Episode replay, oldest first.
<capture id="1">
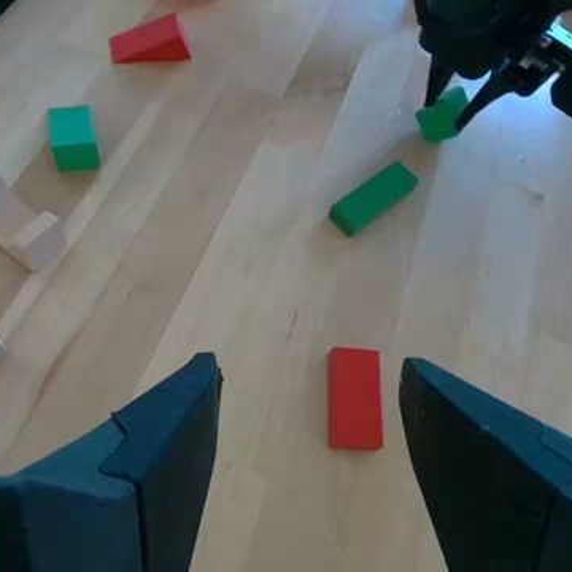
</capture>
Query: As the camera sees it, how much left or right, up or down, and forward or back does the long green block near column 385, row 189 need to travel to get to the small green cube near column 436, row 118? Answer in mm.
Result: right: 49 mm, up: 65 mm, forward: 28 mm
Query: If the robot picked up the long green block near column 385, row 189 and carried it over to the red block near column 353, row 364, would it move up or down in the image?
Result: down
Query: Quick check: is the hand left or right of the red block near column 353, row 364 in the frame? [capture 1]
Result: left
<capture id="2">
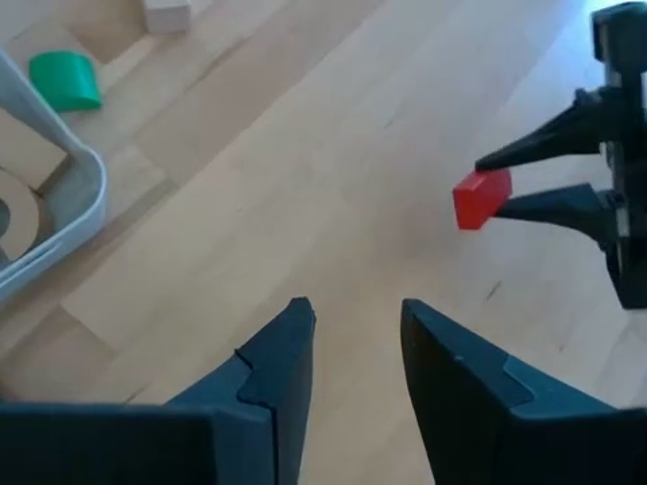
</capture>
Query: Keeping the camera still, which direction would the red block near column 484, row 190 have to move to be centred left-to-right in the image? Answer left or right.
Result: left
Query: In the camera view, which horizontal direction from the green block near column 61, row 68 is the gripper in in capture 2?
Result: right
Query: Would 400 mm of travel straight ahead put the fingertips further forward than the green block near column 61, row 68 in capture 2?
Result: yes
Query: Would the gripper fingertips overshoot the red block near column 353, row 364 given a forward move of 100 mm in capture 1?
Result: no
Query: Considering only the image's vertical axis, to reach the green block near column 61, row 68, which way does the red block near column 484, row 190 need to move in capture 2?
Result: up
